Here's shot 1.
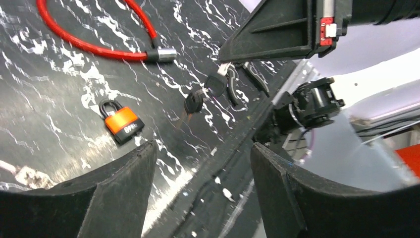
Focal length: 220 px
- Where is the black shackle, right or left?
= left
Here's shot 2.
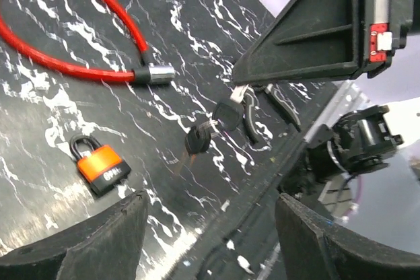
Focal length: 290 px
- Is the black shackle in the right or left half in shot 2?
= left
